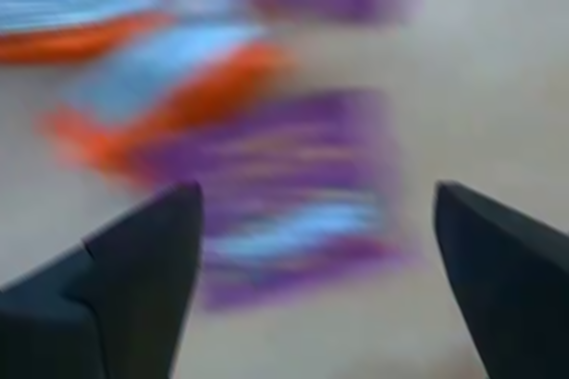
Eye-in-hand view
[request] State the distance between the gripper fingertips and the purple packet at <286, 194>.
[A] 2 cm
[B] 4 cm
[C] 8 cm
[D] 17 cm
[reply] [C]
